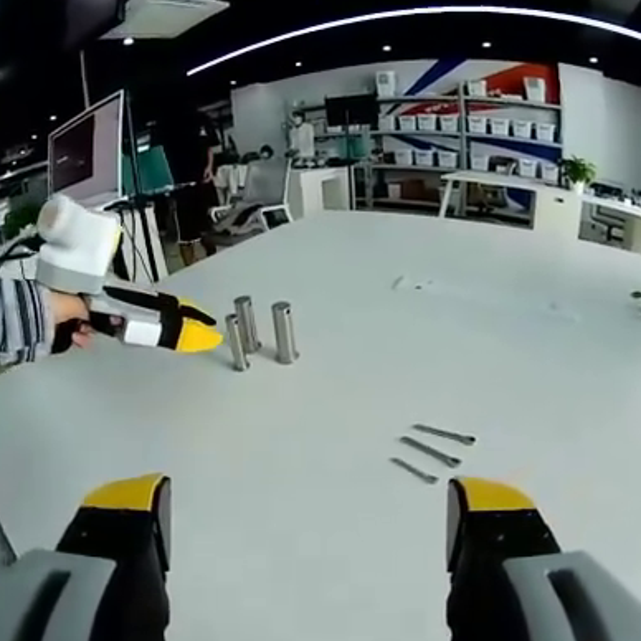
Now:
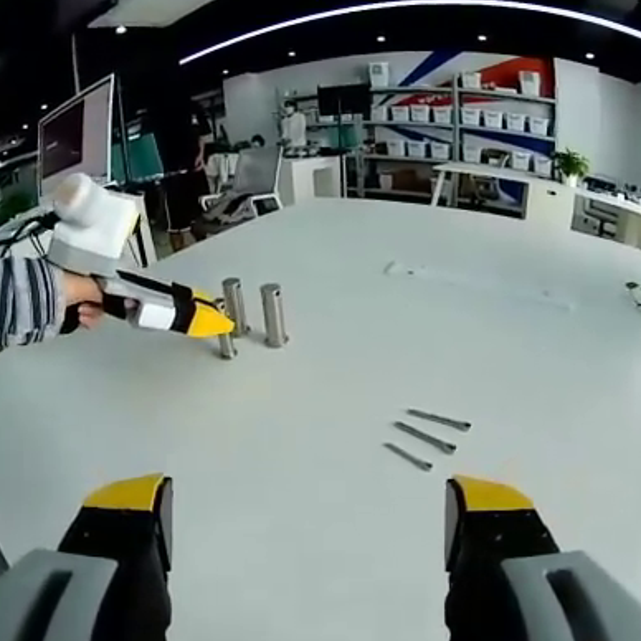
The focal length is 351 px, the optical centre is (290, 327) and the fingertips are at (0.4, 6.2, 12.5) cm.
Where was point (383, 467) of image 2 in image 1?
[389, 481]
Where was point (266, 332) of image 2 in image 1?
[277, 349]
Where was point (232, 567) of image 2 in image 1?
[235, 574]
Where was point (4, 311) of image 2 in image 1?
out of view
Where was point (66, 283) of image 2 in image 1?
[54, 302]
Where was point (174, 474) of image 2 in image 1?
[173, 476]
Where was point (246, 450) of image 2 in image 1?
[255, 462]
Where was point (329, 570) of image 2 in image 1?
[333, 577]
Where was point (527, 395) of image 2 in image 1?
[533, 407]
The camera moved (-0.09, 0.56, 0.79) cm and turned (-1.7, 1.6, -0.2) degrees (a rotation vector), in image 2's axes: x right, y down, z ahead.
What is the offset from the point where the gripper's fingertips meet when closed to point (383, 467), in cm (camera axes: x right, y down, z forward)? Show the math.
Same point in image 1: (389, 481)
Lens distortion: too large to triangulate
Depth by eye ≈ 22.4 cm
Right of the camera ≈ 6.5 cm
Down from the camera ≈ 9.8 cm
From the fingertips = (right, down, depth) - fingertips = (6.5, 9.8, 22.4) - (0.4, 6.2, 12.5) = (6.1, 3.6, 9.9) cm
If I closed now, would that point be between the fingertips? no
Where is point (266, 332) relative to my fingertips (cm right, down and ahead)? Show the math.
Same point in image 1: (277, 349)
Lens distortion: small
Corrected for the turn = (277, 349) rotated by (1.7, -1.6, 0.2) degrees = (267, 339)
Disparity in y = 339 - 332 = 7 px, too small to triangulate
Depth by eye ≈ 36.6 cm
Right of the camera = (x - centre x) * depth / focal length = (266 - 290) * 36.6 / 351 = -2.5 cm
Down from the camera = (y - centre y) * depth / focal length = (332 - 327) * 36.6 / 351 = 0.5 cm
From the fingertips = (right, down, depth) - fingertips = (-2.5, 0.5, 36.6) - (0.4, 6.2, 12.5) = (-2.9, -5.7, 24.1) cm
If I closed now, would that point be between the fingertips? no
